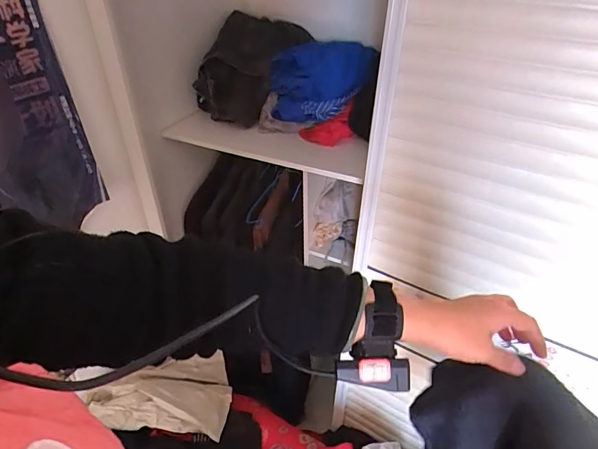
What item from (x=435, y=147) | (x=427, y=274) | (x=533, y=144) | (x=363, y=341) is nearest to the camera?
(x=363, y=341)

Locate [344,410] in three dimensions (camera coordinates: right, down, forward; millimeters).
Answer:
(146, 596, 1356)

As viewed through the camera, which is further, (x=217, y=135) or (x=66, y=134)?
(x=217, y=135)

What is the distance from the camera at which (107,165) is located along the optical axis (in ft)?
3.645

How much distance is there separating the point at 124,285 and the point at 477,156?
0.651 m

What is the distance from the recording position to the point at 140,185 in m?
1.132

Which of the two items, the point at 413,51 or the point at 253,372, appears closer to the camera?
the point at 413,51

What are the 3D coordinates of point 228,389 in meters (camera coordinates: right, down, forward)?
(-0.236, 0.552, 1.410)

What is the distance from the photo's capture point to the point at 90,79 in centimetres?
98.5

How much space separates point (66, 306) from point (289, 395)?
1.497 metres

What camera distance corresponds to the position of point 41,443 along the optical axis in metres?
0.192

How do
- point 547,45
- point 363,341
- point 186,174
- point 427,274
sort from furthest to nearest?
point 186,174, point 427,274, point 547,45, point 363,341

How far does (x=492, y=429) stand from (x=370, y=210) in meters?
0.555

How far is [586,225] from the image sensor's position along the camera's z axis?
2.441ft

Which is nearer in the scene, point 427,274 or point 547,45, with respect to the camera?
point 547,45

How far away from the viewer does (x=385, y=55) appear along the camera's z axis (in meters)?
1.082

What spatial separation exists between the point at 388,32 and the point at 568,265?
28.47 inches

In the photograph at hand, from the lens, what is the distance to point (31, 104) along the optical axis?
2.927 feet

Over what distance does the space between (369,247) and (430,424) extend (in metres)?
0.441

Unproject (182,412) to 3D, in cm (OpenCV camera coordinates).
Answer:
(-33.9, 54.9, 123.1)

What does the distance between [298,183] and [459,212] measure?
590 millimetres

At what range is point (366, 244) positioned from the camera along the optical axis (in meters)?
1.015

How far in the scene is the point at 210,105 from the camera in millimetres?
1168
